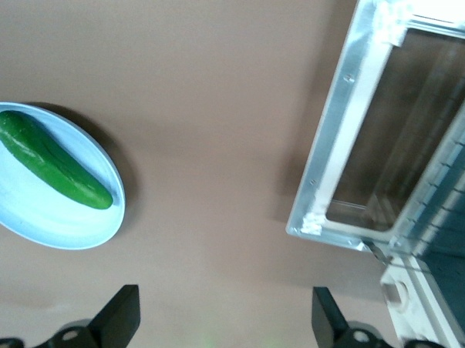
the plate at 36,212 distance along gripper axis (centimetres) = 28.5
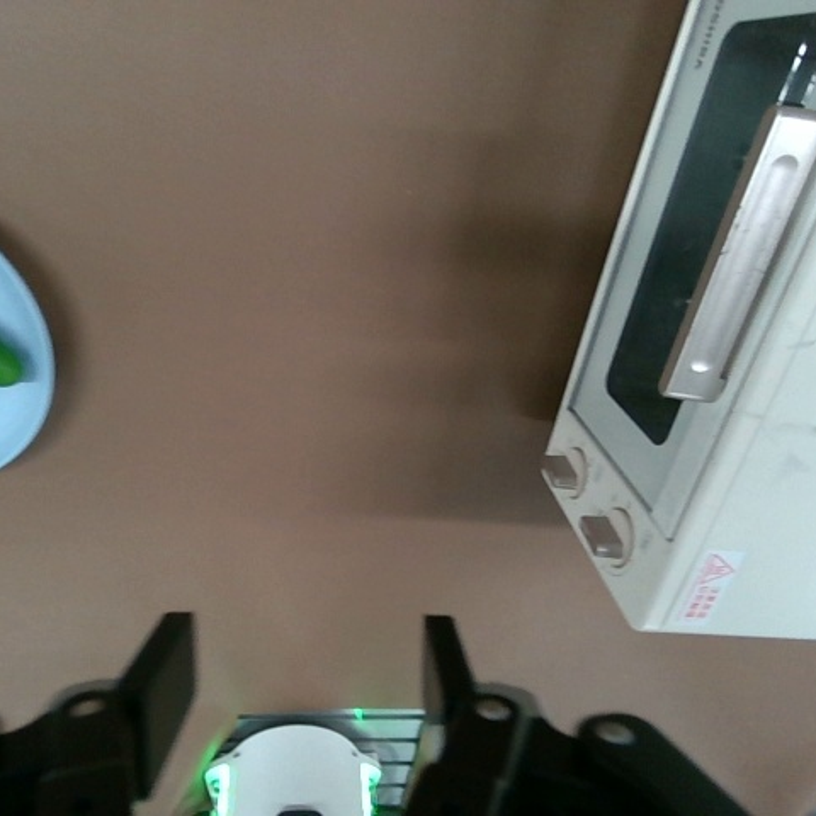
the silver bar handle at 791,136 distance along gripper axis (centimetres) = 13.4
